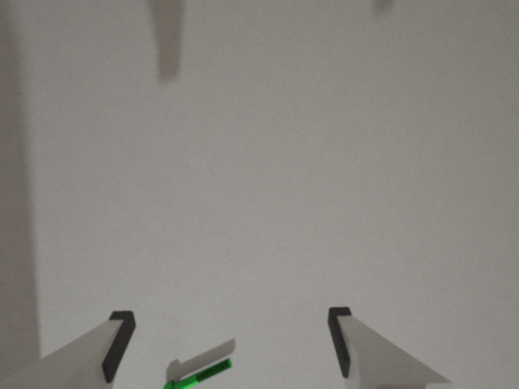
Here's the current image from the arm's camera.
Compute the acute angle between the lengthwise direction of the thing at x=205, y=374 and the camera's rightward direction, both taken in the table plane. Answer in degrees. approximately 22 deg
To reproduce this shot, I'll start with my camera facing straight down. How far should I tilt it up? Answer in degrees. approximately 19 deg
